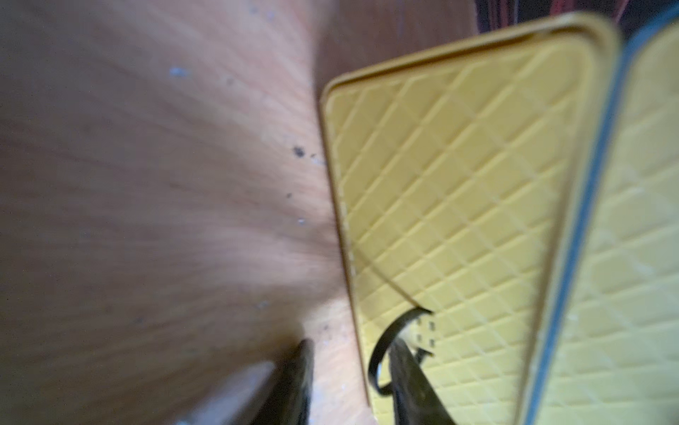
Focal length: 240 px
The distance from the camera to the point at (361, 154) is 3.4 inches.
In camera coordinates, the point at (195, 317) has a depth of 2.4 inches.
The range from the camera to the point at (239, 162) is 2.6 inches.
The point at (423, 408) sits 2.5 inches from the camera.
The point at (186, 322) sits 2.4 inches from the camera.
The camera sees the point at (238, 14) at a depth of 2.4 inches.
Between the point at (238, 14) and the point at (361, 154), the distance is 2.0 inches.
